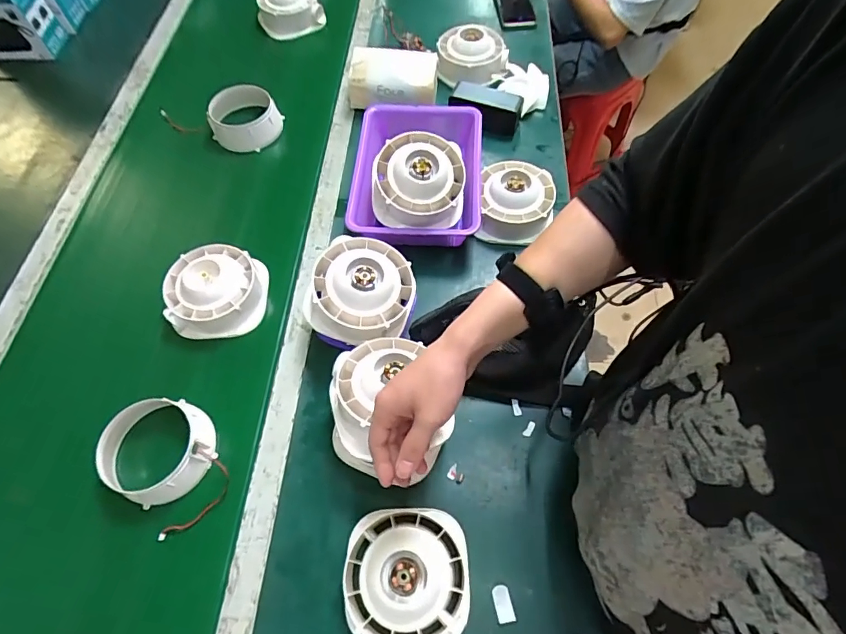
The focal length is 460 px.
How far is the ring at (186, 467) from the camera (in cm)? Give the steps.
Edge pixels: (95, 453), (217, 453)
True span: about 15.3 cm
Apparent span = 217 - 95 = 122 px
Distance = focal length * true span / apparent span = 460 * 15.3 / 122 = 57.7 cm
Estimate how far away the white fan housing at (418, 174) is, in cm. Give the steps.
Edge pixels: (417, 131), (417, 228)
True span: about 14.4 cm
Apparent span = 228 - 131 = 97 px
Distance = focal length * true span / apparent span = 460 * 14.4 / 97 = 68.3 cm
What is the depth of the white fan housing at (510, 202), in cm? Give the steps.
Edge pixels: (515, 160), (515, 245)
True span: about 13.7 cm
Apparent span = 245 - 160 = 85 px
Distance = focal length * true span / apparent span = 460 * 13.7 / 85 = 74.1 cm
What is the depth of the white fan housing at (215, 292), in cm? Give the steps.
Edge pixels: (162, 288), (268, 288)
True span: about 15.9 cm
Apparent span = 268 - 162 = 106 px
Distance = focal length * true span / apparent span = 460 * 15.9 / 106 = 69.0 cm
